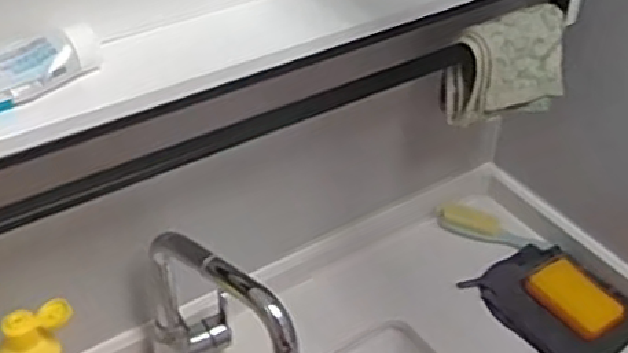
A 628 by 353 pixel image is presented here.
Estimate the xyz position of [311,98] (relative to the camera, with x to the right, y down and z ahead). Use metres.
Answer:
(-0.002, -0.079, 0.848)

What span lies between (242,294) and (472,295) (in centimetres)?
39.2

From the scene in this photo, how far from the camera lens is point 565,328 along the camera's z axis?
951mm

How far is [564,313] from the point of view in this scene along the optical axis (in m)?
0.97

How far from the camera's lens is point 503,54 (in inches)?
33.37

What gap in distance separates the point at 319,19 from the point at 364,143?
12.27 inches

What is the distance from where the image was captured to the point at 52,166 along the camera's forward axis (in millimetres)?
776

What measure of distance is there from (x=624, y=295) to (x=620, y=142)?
0.20 meters

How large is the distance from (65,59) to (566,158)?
2.033 feet

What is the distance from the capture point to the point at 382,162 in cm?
108.4

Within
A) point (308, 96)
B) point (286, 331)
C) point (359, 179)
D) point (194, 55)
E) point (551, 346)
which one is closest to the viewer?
point (286, 331)

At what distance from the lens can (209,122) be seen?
2.729ft

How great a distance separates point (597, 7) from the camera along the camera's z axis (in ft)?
2.77

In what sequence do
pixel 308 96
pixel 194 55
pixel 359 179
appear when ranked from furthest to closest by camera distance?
1. pixel 359 179
2. pixel 308 96
3. pixel 194 55

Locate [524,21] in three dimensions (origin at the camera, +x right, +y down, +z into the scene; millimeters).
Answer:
(219, -161, 863)

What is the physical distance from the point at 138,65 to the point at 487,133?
0.54 m

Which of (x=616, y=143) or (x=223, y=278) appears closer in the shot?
(x=223, y=278)

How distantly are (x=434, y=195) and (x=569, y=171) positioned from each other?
18.7 centimetres

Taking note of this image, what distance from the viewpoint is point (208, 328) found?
2.922 feet

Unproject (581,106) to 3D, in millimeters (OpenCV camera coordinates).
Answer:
(306, -79, 935)

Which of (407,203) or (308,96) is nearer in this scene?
(308,96)

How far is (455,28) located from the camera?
2.714 feet

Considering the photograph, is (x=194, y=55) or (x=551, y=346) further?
(x=551, y=346)
